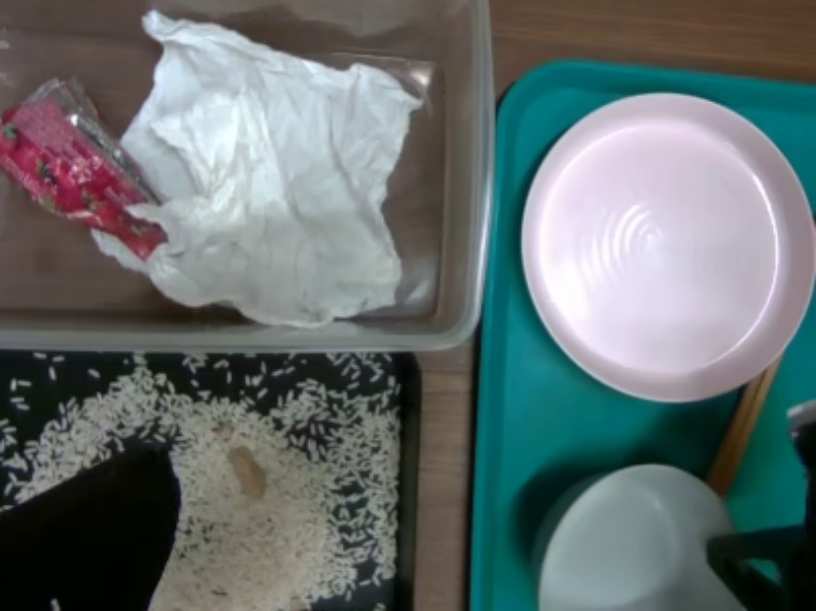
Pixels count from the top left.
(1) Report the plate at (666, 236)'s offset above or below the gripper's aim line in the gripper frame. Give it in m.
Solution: 0.105 down
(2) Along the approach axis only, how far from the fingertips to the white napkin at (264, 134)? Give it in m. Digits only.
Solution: 0.293
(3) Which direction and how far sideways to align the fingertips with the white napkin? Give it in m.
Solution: 0.132 to the left
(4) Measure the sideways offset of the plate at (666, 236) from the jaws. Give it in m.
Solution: 0.107 to the right
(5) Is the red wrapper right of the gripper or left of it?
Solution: left
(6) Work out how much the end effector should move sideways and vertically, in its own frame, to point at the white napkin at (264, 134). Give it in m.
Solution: 0.132 to the left / 0.035 down
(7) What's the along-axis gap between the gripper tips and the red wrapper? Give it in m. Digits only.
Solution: 0.260
